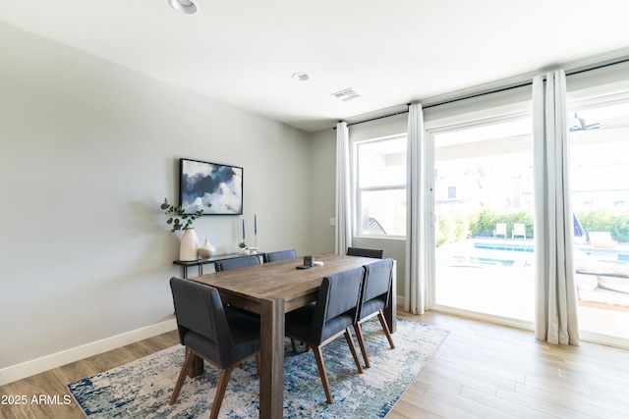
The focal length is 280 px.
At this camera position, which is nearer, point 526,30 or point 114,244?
point 526,30

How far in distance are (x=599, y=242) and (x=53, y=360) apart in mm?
5085

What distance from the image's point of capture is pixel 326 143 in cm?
475

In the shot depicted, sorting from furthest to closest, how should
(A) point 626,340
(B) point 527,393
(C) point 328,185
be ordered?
(C) point 328,185 → (A) point 626,340 → (B) point 527,393

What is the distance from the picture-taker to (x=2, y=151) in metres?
2.08

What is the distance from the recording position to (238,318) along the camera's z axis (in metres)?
2.05

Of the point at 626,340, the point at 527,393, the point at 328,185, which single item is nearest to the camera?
the point at 527,393

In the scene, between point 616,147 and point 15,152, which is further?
point 616,147

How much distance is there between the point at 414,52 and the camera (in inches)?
98.7

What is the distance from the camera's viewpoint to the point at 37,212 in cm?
223

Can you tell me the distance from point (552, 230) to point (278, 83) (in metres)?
3.19

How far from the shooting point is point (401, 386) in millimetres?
2021

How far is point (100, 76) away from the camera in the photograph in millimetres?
2572

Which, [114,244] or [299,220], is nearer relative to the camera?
[114,244]

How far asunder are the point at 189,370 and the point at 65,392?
35.2 inches

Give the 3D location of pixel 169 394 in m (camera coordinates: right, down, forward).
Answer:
(-1.00, 1.28, 1.92)

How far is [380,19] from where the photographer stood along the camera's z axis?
208 centimetres

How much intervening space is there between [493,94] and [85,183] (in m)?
4.31

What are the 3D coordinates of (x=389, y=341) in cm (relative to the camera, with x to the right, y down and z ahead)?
(70, 124, 259)

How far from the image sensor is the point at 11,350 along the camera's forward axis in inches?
83.3

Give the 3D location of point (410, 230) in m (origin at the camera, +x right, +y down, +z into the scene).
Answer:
(1.25, 0.27, 3.63)

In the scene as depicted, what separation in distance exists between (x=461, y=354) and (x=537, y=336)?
1003mm

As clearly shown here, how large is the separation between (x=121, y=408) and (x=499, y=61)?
4111mm
